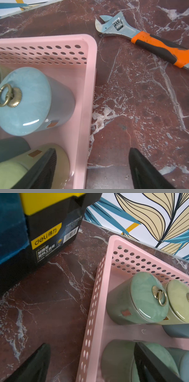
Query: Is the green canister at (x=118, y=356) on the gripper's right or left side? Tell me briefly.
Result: Should be right.
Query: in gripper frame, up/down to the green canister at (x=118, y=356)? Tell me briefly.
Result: Around 3 in down, I think.
